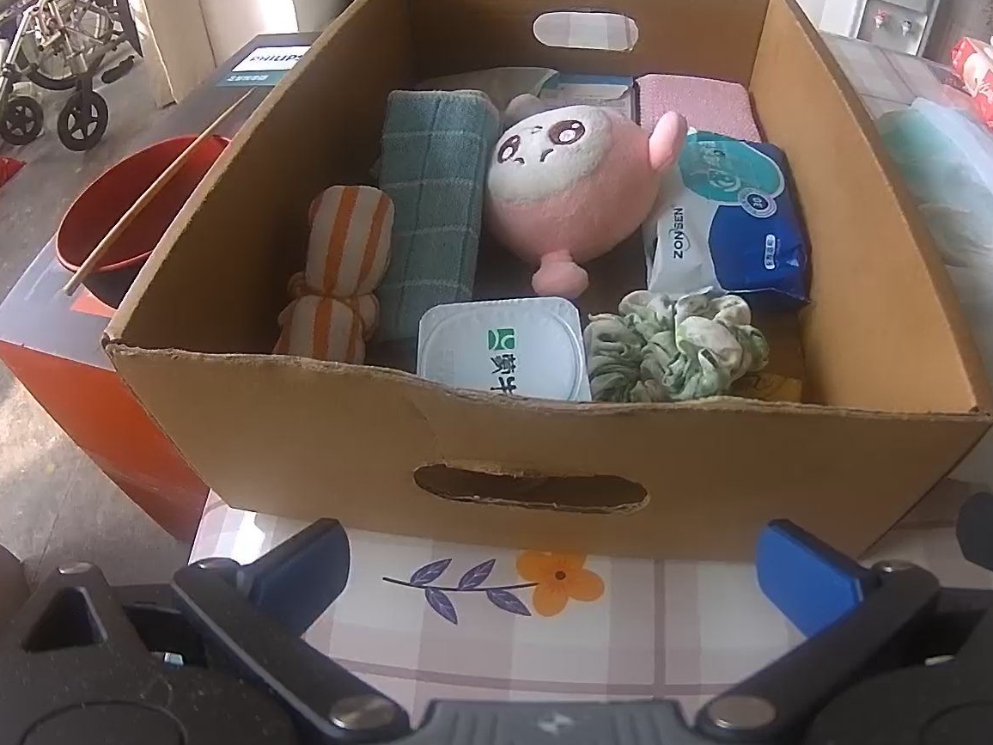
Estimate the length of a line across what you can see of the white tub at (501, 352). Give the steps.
True size ≈ 6.0 cm
Edges: (417, 349), (587, 349)
Size in pixels = 587 − 417 = 170 px
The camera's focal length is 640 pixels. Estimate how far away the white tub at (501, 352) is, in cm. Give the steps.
Depth = focal length × true size ÷ size in pixels = 640 × 6.0 ÷ 170 = 22.6 cm
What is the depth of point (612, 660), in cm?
22.5
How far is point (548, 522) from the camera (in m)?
0.223
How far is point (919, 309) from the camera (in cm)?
20.4
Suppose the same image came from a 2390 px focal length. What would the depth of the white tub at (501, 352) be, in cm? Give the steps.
Depth = focal length × true size ÷ size in pixels = 2390 × 6.0 ÷ 170 = 84.4 cm
